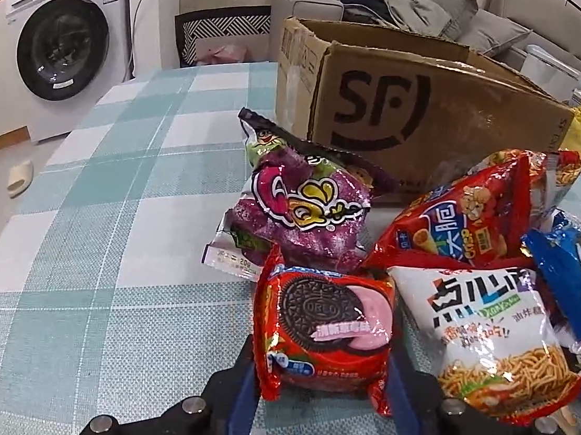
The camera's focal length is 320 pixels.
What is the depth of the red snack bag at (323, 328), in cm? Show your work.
Real span: about 4.9 cm
Edges: (253, 320), (390, 337)
Apparent span = sqrt((390 - 253)^2 + (337 - 320)^2) = 138 px
Depth = focal length * real span / apparent span = 320 * 4.9 / 138 = 11.4 cm
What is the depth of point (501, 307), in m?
0.139
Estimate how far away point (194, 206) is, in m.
0.236
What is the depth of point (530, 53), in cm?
59.6
